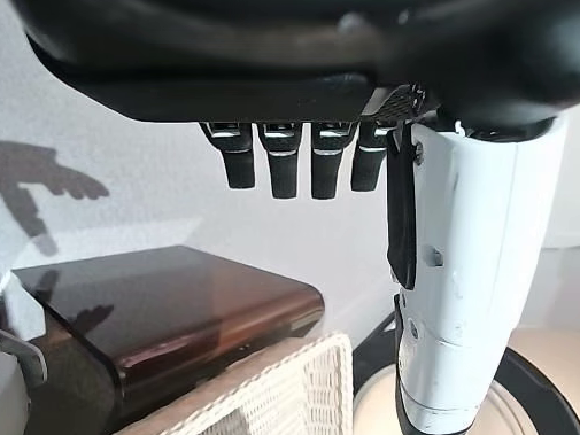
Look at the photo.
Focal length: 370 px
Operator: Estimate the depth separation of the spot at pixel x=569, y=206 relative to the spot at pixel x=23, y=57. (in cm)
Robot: ~70.4 centimeters
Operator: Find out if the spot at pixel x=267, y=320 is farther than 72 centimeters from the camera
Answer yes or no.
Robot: No
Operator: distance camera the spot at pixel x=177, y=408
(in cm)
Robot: ~32.0 centimeters
